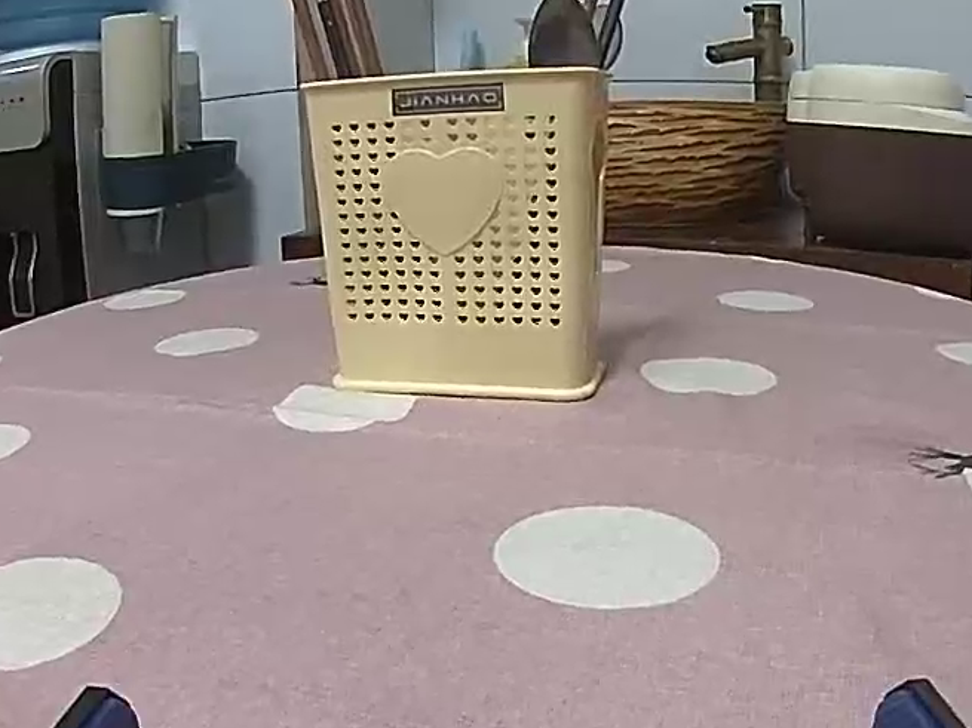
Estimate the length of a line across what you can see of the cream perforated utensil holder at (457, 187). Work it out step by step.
Actual size ≈ 13.4 cm
Edge pixels: (322, 235), (598, 235)
Apparent size = 598 - 322 = 276 px
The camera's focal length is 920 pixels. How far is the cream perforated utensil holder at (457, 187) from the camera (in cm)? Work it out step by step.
Depth = focal length * actual size / apparent size = 920 * 13.4 / 276 = 44.7 cm
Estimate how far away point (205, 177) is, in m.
1.03
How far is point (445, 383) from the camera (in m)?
0.45
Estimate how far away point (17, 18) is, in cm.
92.8
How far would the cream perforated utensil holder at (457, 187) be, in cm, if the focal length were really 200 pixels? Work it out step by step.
Depth = focal length * actual size / apparent size = 200 * 13.4 / 276 = 9.7 cm
